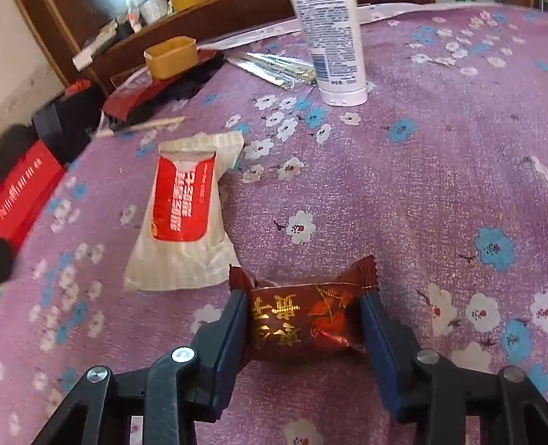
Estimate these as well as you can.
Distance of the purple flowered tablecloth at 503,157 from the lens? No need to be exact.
~6 inches
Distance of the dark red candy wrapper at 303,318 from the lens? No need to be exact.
~4 inches
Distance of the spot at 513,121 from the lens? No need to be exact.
~7 inches
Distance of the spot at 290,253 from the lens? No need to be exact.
~7 inches
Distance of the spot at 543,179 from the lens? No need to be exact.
~5 inches
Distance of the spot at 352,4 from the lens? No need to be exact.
~7 inches
